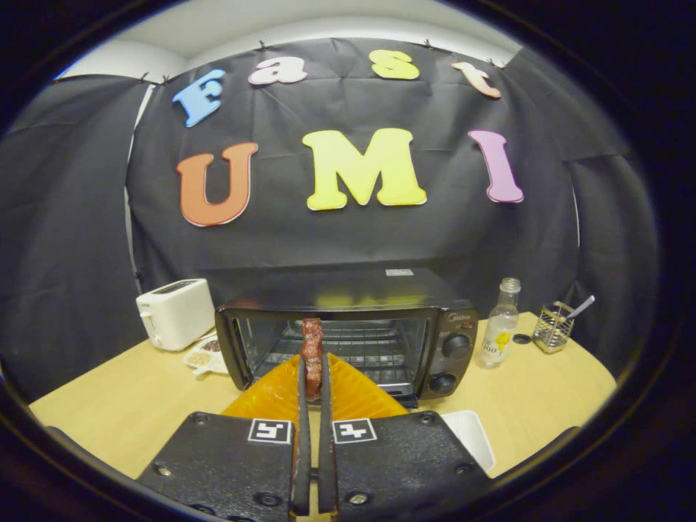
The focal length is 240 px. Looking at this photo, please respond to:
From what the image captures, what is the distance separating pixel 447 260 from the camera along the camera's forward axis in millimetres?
656

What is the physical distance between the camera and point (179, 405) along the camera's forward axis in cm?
24.9

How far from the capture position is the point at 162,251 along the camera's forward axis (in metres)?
0.633

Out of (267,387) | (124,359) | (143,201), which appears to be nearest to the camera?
(267,387)

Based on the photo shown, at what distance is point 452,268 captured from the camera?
65.7 cm

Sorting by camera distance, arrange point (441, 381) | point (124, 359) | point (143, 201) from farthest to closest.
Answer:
point (143, 201) → point (124, 359) → point (441, 381)

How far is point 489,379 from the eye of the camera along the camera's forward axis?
12.42 inches

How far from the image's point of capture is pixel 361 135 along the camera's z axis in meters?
0.635

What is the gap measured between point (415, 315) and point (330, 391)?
0.188m

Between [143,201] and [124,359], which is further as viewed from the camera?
[143,201]

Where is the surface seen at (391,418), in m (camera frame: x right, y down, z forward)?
(0.019, 0.064, 0.064)

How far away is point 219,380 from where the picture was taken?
348 millimetres

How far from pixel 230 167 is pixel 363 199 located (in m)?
0.439

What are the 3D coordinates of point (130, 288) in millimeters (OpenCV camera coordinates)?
(-678, 95, 484)

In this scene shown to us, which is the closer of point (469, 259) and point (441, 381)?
point (441, 381)

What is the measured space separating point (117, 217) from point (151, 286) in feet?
1.212

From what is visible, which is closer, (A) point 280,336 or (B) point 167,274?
(A) point 280,336

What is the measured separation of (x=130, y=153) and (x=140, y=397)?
102.0cm

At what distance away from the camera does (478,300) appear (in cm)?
66.3

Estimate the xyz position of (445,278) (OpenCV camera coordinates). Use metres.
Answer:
(0.298, 0.058, 0.660)

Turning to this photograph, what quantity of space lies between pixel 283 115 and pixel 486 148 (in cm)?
71.0

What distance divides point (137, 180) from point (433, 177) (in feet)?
3.556

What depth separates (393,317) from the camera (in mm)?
259
